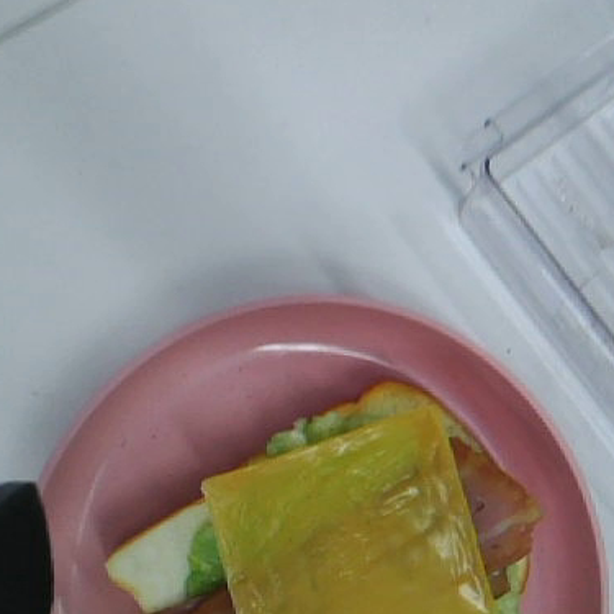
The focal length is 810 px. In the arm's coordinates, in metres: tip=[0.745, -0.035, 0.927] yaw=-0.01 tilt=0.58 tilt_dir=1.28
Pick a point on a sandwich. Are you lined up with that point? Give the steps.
Sandwich: at (328, 600)
Going straight down, the gripper lands at: (267, 503)
Error right in the picture ~ 0.022 m
Error up in the picture ~ -0.033 m
Picture right, in the arm's axes = (cos(yaw), sin(yaw)) = (cos(-0.01), sin(-0.01)) = (1.000, -0.010)
Picture up, in the arm's axes = (-sin(yaw), cos(yaw)) = (0.010, 1.000)
Move = error right * picture right + error up * picture up = 0.022 * (1.000, -0.010) + (-0.033) * (0.010, 1.000) = (0.022, -0.033) m
New position = tip + move = (0.745, -0.035) + (0.022, -0.033) = (0.767, -0.068) m
Distance to move = sqrt(0.022**2 + (-0.033)**2) = 0.040 m
Lined up (within 0.02 m)? 0.040 >= 0.02, so no
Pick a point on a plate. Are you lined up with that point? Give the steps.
Plate: at (200, 403)
Going straight down, the gripper lands at: (267, 503)
Error right in the picture ~ -0.025 m
Error up in the picture ~ 0.037 m
Picture right, in the arm's axes = (cos(yaw), sin(yaw)) = (cos(-0.01), sin(-0.01)) = (1.000, -0.010)
Picture up, in the arm's axes = (-sin(yaw), cos(yaw)) = (0.010, 1.000)
Move = error right * picture right + error up * picture up = -0.025 * (1.000, -0.010) + 0.037 * (0.010, 1.000) = (-0.025, 0.037) m
New position = tip + move = (0.745, -0.035) + (-0.025, 0.037) = (0.720, 0.002) m
Distance to move = sqrt((-0.025)**2 + 0.037**2) = 0.045 m
Lined up (within 0.02 m)? 0.045 >= 0.02, so no
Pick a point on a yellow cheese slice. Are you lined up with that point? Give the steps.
Yellow cheese slice: at (346, 534)
Going straight down, the gripper lands at: (267, 503)
Error right in the picture ~ 0.028 m
Error up in the picture ~ -0.011 m
Picture right, in the arm's axes = (cos(yaw), sin(yaw)) = (cos(-0.01), sin(-0.01)) = (1.000, -0.010)
Picture up, in the arm's axes = (-sin(yaw), cos(yaw)) = (0.010, 1.000)
Move = error right * picture right + error up * picture up = 0.028 * (1.000, -0.010) + (-0.011) * (0.010, 1.000) = (0.028, -0.011) m
New position = tip + move = (0.745, -0.035) + (0.028, -0.011) = (0.773, -0.046) m
Distance to move = sqrt(0.028**2 + (-0.011)**2) = 0.030 m
Lined up (within 0.02 m)? 0.030 >= 0.02, so no
